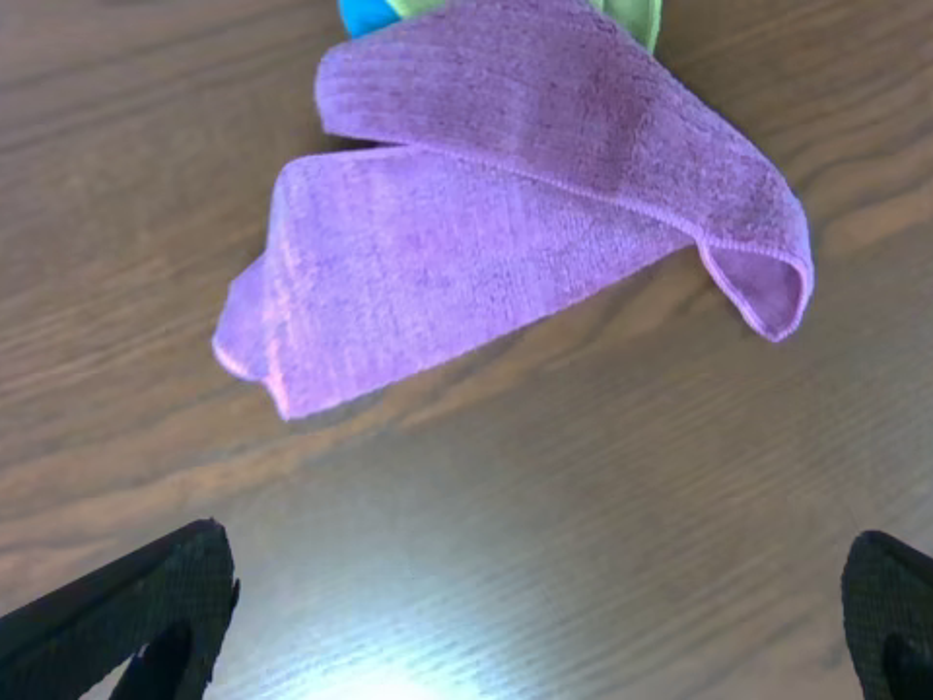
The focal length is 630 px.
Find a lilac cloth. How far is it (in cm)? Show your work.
Location: (566, 172)
Edges: (271, 226), (753, 148)
Apparent size = √((753 − 271)² + (226 − 148)²) = 488 px
True size ≈ 21.4 cm
Distance = focal length × true size / apparent size = 630 × 21.4 / 488 = 27.6 cm
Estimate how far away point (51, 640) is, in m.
0.061
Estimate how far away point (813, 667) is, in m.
0.294
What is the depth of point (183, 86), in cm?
30.7
